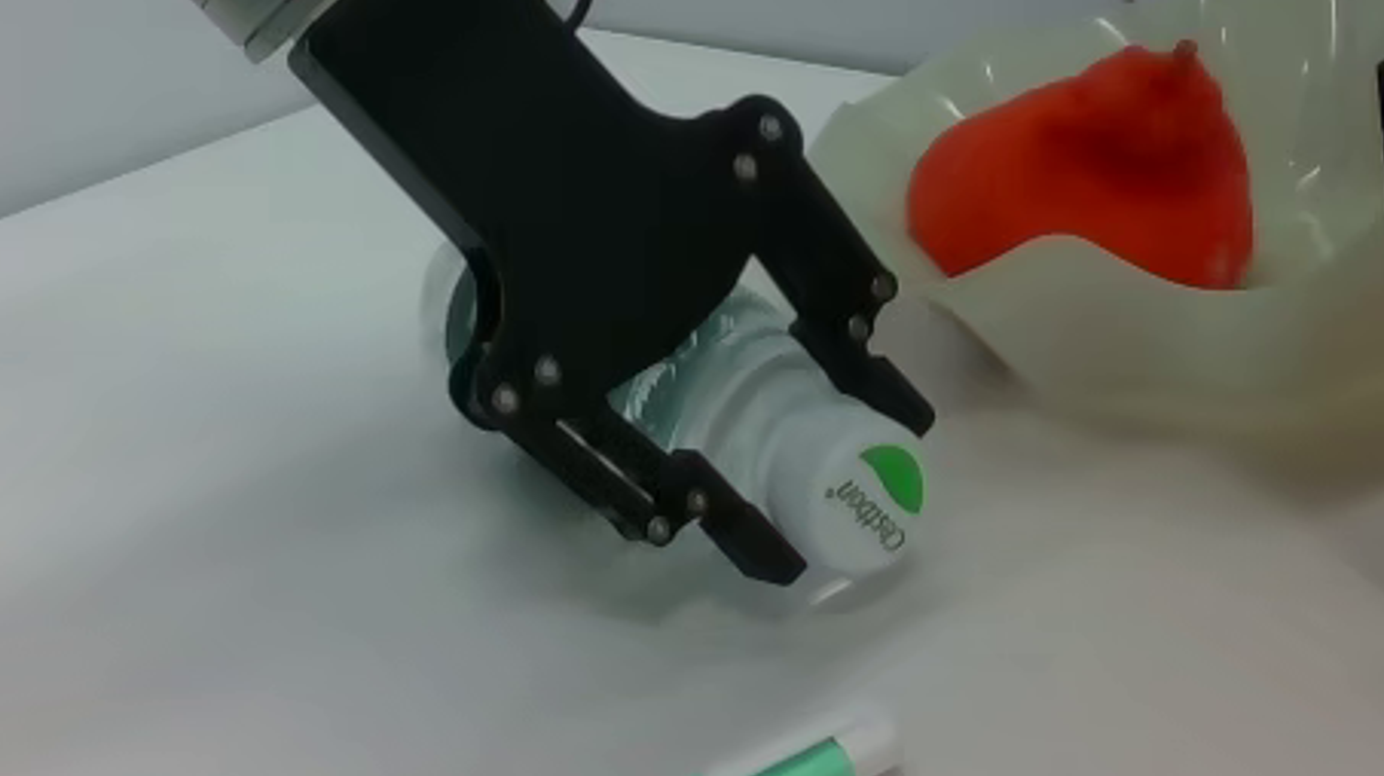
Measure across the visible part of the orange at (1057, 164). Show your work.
True size ~ 8.2 cm
Edge pixels: (918, 164), (1248, 164)
Size in the image = 1248 - 918 = 330 px
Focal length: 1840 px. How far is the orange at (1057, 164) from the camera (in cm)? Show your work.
Distance = focal length * true size / size in the image = 1840 * 8.2 / 330 = 45.7 cm
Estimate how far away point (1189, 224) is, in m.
0.46
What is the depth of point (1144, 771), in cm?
32.5
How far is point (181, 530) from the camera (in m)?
0.50
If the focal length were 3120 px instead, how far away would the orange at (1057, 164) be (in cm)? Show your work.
Distance = focal length * true size / size in the image = 3120 * 8.2 / 330 = 77.5 cm
